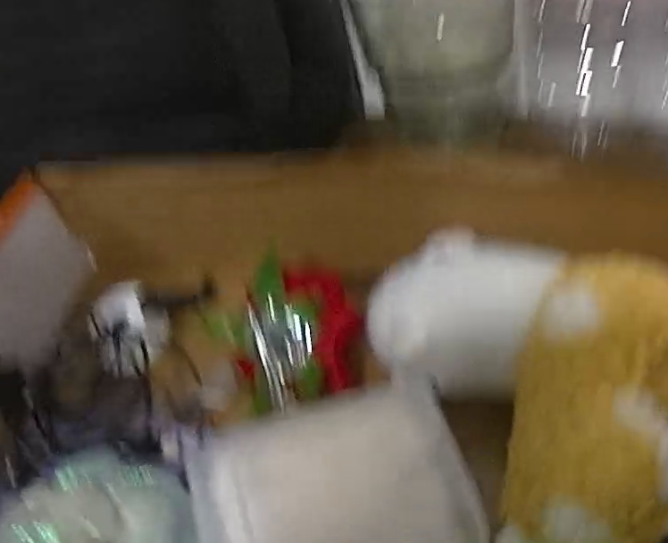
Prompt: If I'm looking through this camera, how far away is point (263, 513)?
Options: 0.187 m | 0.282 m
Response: 0.187 m

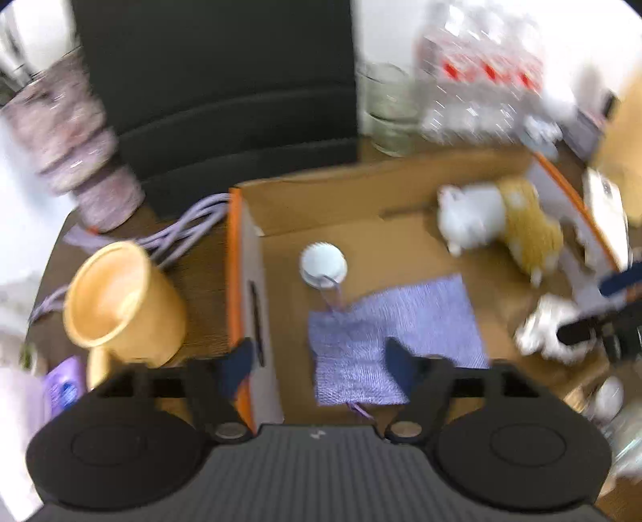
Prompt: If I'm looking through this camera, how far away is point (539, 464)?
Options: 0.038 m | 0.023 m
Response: 0.038 m

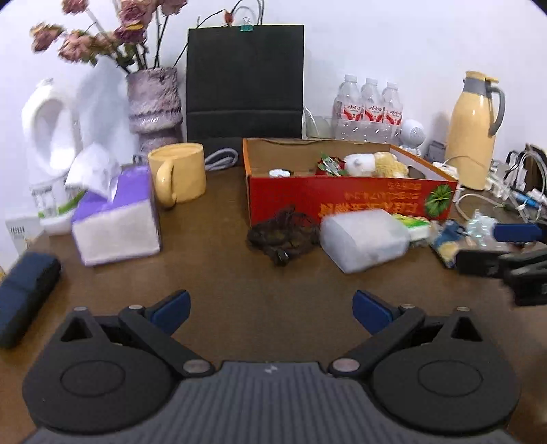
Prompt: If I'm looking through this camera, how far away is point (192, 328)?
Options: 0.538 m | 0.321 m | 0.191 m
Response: 0.191 m

